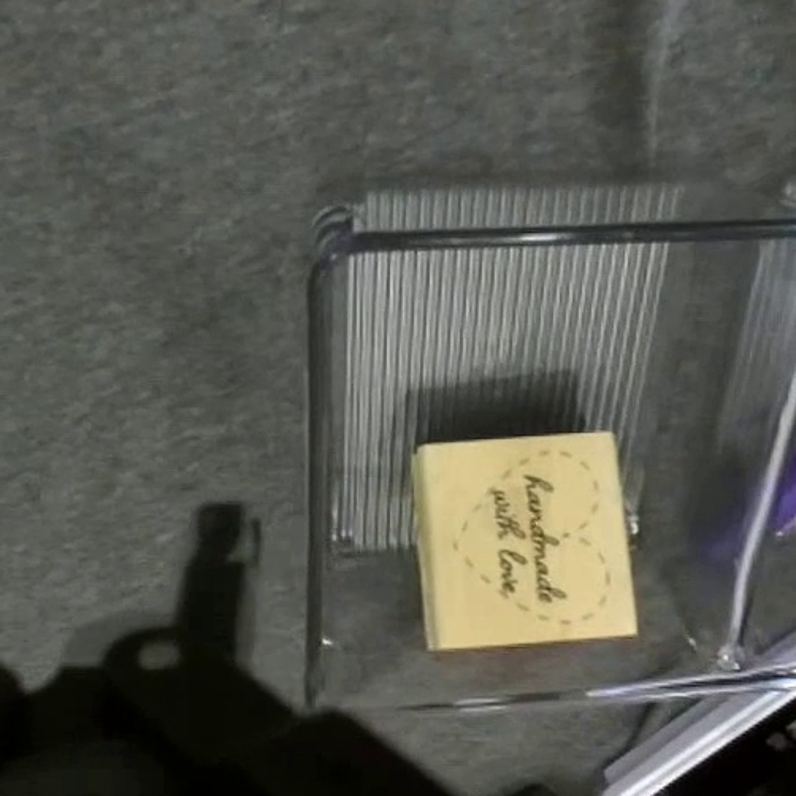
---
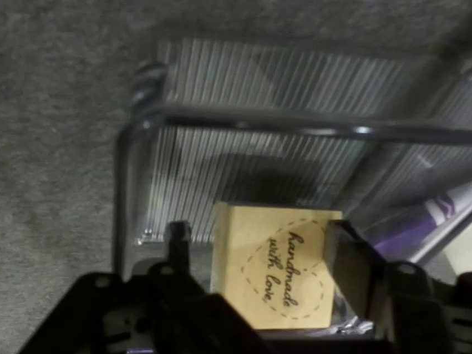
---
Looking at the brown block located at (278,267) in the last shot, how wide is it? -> Best guess: 0.047 metres.
